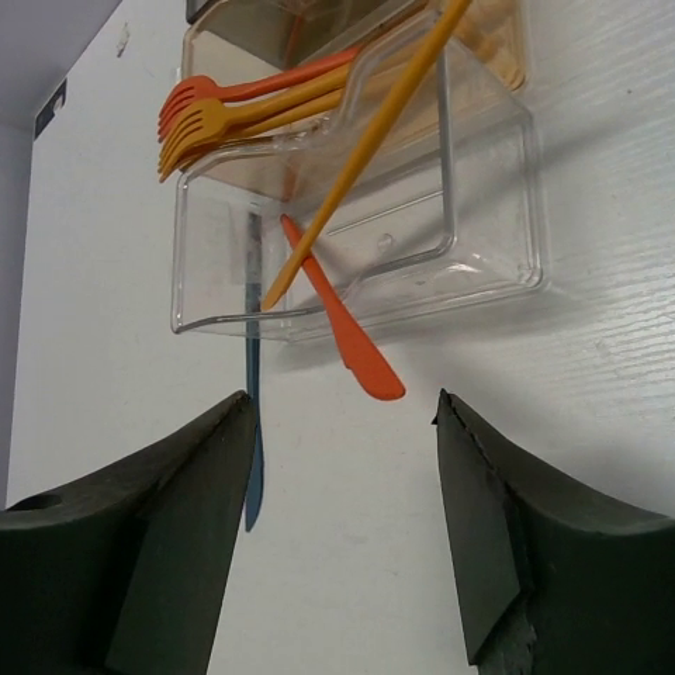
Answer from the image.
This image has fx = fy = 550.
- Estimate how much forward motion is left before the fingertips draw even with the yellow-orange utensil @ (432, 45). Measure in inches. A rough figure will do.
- 4 inches
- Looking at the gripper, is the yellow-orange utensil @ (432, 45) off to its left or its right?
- right
